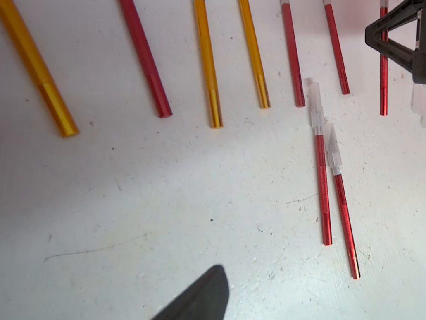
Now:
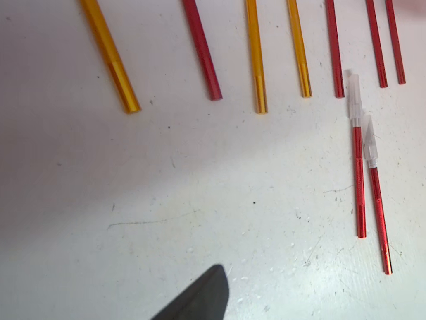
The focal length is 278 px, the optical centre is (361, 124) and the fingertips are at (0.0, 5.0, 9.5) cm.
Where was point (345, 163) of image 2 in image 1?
[308, 172]
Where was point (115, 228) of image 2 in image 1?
[53, 261]
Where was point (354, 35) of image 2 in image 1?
[314, 43]
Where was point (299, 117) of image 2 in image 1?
[257, 129]
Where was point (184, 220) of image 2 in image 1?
[134, 244]
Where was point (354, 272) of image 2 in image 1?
[321, 280]
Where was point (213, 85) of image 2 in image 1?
[162, 102]
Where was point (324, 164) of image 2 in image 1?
[286, 175]
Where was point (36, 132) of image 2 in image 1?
out of view
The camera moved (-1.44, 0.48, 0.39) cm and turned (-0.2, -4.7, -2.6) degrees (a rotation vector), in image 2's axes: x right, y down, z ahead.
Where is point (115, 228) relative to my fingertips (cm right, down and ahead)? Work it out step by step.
In image 1: (53, 261)
Lens distortion: small
Corrected for the turn = (53, 261) rotated by (0.2, 4.7, 2.6) degrees = (95, 236)
Disparity in x = 95 − 115 = -20 px
Pixels from centre = 95 − 361 = -266 px
Depth = (focal length × move right − pixels from centre × move ahead) ÷ disparity = (278 × (-1.44) − (-266) × 0.39) ÷ (-20) = (-400.32 − (-103.74)) ÷ (-20) = -296.58 ÷ (-20) = 14.8 cm
Right of the camera ≈ -13.2 cm
Down from the camera ≈ 5.2 cm
From the fingertips = (right, down, depth) − fingertips = (-13.2, 5.2, 14.8) − (0.0, 5.0, 9.5) = (-13.2, 0.2, 5.3) cm
If I closed now, would that point be between the fingertips? no
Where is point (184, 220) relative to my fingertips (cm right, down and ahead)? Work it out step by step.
In image 1: (134, 244)
Lens distortion: small
Corrected for the turn = (134, 244) rotated by (0.2, 4.7, 2.6) degrees = (165, 226)
Disparity in x = 165 − 184 = -19 px
Pixels from centre = 165 − 361 = -196 px
Depth = (focal length × move right − pixels from centre × move ahead) ÷ disparity = (278 × (-1.44) − (-196) × 0.39) ÷ (-19) = (-400.32 − (-76.44)) ÷ (-19) = -323.88 ÷ (-19) = 17.0 cm
Right of the camera ≈ -10.8 cm
Down from the camera ≈ 5.5 cm
From the fingertips = (right, down, depth) − fingertips = (-10.8, 5.5, 17.0) − (0.0, 5.0, 9.5) = (-10.8, 0.5, 7.5) cm
If I closed now, would that point be between the fingertips? no
